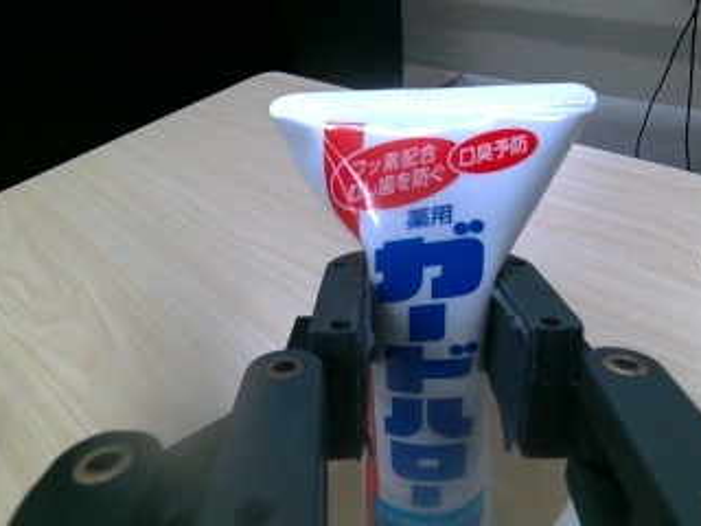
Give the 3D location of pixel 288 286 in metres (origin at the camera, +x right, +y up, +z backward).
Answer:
(-0.039, -0.014, -0.305)

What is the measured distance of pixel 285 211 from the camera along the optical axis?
36.9 cm

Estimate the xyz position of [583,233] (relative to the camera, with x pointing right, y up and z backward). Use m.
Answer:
(0.149, 0.019, -0.294)

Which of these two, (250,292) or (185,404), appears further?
(250,292)

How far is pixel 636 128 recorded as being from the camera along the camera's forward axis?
1287 mm

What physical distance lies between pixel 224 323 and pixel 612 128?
140.9cm

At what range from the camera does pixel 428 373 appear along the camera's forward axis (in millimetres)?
91

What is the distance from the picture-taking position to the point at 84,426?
25.2cm

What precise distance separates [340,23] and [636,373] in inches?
51.60

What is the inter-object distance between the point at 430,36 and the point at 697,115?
0.811m

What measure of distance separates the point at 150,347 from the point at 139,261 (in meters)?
0.090

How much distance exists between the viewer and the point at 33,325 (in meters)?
0.318

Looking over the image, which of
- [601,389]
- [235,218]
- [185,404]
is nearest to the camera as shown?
[601,389]

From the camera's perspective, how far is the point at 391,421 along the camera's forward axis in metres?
0.094

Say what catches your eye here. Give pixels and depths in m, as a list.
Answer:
- toothpaste tube [423,329]: 0.090 m

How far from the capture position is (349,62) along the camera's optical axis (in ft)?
4.235

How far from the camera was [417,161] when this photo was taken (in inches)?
3.27

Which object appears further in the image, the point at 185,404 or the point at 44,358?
the point at 44,358
